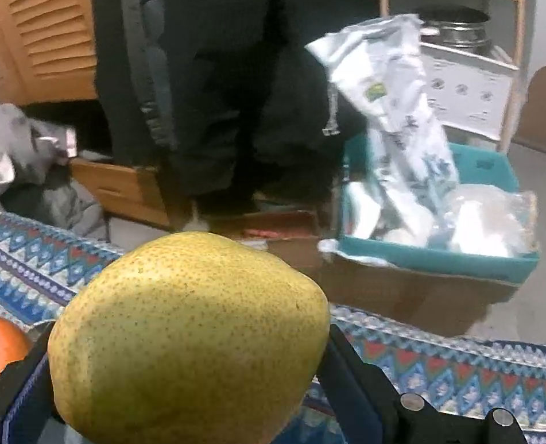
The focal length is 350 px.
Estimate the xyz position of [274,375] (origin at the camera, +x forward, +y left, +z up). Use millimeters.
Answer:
(86, -2, -39)

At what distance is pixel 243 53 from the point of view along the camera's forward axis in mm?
479

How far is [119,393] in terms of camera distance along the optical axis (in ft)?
0.236

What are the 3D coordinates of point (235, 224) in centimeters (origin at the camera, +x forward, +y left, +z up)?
(85.3, 9.0, -0.5)

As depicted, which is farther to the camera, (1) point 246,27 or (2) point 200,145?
(2) point 200,145

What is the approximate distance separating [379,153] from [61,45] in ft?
2.294

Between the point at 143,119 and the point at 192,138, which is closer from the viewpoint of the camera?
the point at 192,138

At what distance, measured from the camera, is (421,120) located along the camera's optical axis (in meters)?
0.569

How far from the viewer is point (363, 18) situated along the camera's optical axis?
0.542 m

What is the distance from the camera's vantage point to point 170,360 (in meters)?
0.076

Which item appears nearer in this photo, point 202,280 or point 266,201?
point 202,280

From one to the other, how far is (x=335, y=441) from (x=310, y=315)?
10.77 inches

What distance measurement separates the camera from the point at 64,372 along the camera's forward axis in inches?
2.92

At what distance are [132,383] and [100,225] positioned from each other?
102.9cm

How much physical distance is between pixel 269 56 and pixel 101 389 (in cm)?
55.1

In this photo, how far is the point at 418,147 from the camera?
0.544 m

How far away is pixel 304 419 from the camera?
30.5 cm

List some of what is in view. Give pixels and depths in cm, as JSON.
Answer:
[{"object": "pear", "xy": [186, 351], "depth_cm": 7.7}]
